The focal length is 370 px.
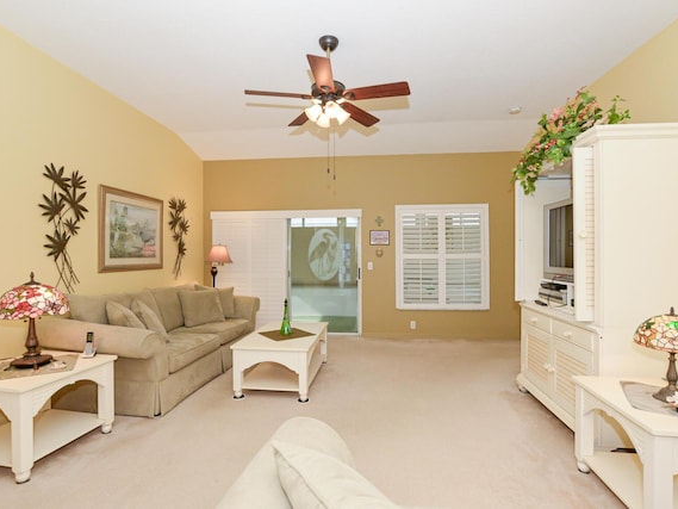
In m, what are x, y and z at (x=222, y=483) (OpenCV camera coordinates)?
(-0.64, 1.25, 1.99)

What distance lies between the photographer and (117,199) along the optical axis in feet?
12.6

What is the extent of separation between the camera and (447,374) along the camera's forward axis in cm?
383

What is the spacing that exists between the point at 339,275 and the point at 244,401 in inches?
113

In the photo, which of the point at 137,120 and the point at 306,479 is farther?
the point at 137,120

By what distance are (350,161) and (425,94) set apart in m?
1.92

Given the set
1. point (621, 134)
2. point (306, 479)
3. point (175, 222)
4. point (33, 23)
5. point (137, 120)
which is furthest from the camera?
point (175, 222)

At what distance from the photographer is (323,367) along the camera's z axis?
13.2ft

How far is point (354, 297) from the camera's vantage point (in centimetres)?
568

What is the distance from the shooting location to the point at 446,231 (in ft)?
17.9

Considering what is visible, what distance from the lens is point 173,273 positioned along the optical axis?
16.2 ft

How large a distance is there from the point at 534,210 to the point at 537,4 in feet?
5.42

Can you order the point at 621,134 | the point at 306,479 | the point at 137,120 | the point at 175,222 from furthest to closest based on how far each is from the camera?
the point at 175,222, the point at 137,120, the point at 621,134, the point at 306,479

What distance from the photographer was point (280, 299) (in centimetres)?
569

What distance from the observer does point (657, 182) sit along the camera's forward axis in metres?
2.18

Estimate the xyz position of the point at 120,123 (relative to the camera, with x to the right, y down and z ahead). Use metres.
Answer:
(-2.32, -1.39, 3.88)

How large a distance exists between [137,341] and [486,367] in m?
3.45

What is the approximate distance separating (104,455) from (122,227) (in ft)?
7.99

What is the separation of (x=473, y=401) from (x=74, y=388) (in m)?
3.24

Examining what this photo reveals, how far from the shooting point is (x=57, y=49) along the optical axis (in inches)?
115

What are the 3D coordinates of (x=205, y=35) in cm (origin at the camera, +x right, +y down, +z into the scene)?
(-100, -164, 273)

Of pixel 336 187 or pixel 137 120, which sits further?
pixel 336 187
